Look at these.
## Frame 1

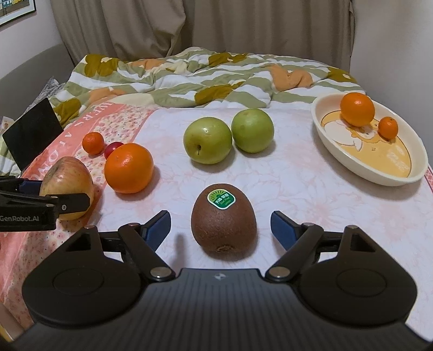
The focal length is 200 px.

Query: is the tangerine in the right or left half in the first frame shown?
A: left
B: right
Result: A: left
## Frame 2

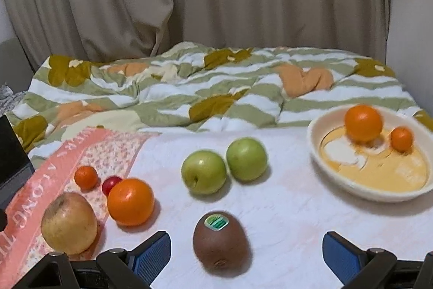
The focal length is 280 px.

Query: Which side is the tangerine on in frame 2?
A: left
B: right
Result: B: right
